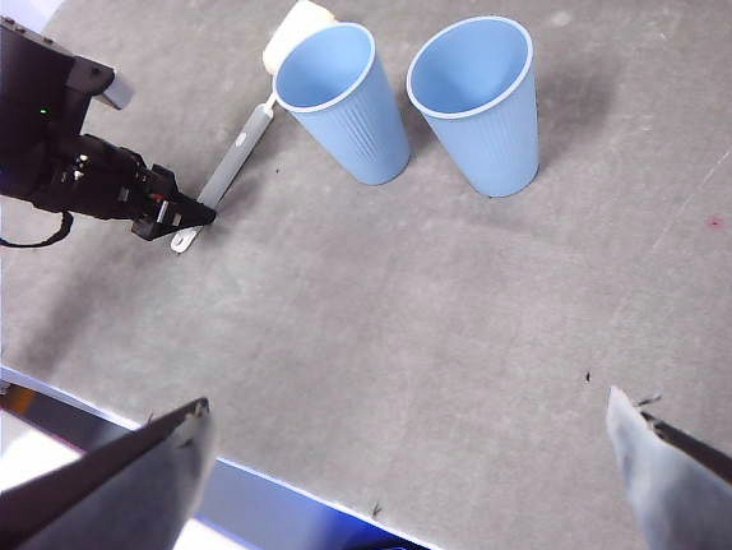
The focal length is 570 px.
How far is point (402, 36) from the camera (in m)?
0.561
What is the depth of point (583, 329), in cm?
37.9
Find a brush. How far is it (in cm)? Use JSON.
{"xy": [236, 158], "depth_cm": 56.3}
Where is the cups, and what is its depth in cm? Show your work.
Pixel: (342, 104)
Opposite edges: (301, 123), (392, 91)
Apparent size = √((392 − 301)² + (123 − 91)²) = 96 px
Actual size ≈ 7.3 cm
Distance from the camera = focal length × actual size / apparent size = 570 × 7.3 / 96 = 43.3 cm
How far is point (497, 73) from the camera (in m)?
0.405
